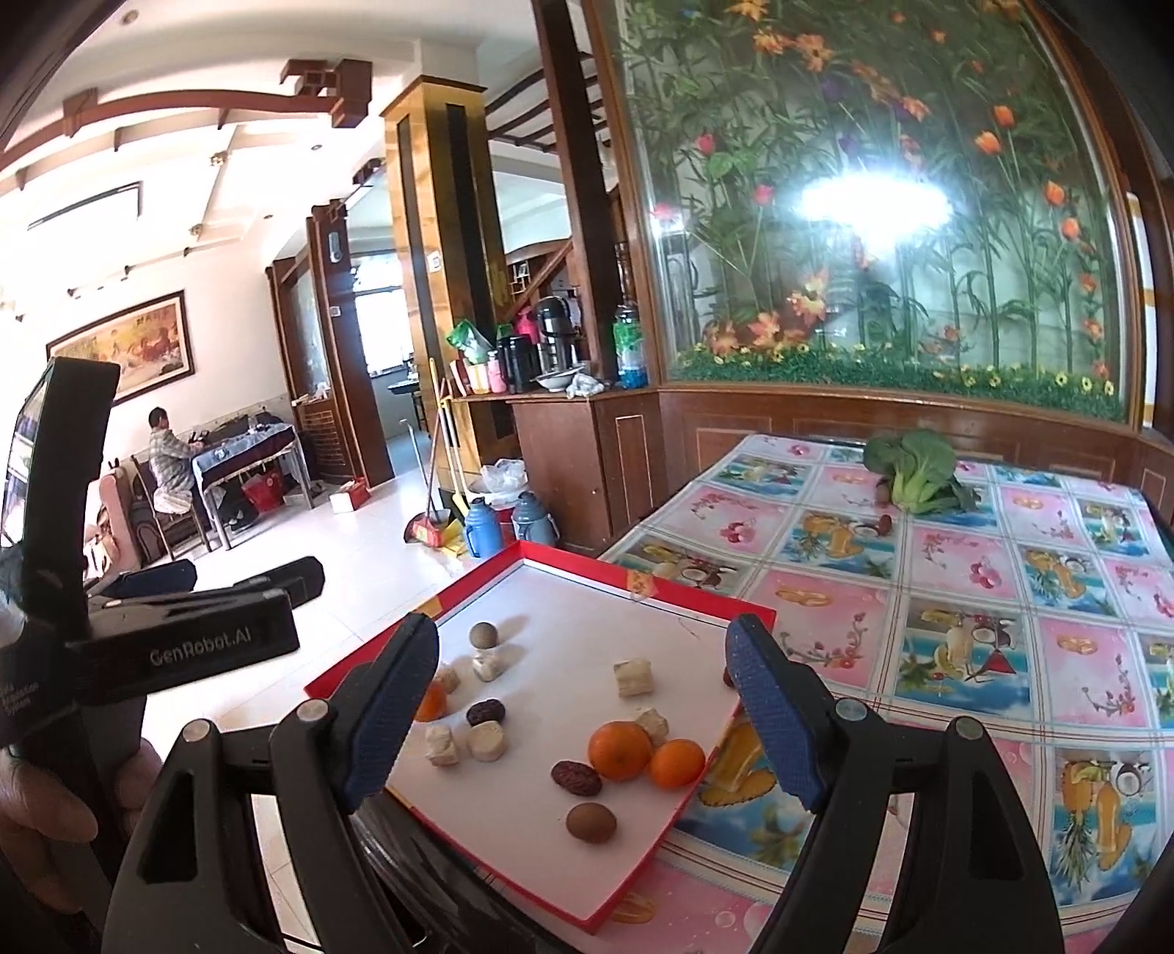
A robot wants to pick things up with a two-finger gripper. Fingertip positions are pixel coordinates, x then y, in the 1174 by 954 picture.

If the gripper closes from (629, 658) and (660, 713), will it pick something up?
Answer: Yes

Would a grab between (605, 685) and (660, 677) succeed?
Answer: Yes

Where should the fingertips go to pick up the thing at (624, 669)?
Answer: [[597, 689], [670, 680]]

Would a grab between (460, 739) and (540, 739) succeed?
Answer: No

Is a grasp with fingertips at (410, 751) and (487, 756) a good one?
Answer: Yes

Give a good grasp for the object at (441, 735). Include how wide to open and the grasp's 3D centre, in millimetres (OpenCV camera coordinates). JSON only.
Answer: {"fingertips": [[415, 768], [474, 742]], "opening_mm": 42, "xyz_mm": [-86, 162, 240]}

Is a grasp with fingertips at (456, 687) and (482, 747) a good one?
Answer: No

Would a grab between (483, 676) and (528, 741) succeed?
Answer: No

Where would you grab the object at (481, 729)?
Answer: [[471, 699], [511, 775]]

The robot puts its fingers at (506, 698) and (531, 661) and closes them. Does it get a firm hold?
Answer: No

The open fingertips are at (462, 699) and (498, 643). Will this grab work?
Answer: No

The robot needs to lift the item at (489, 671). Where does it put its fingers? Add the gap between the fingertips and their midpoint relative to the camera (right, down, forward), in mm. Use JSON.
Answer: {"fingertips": [[462, 663], [519, 679]], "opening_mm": 51, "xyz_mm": [-69, 130, 315]}

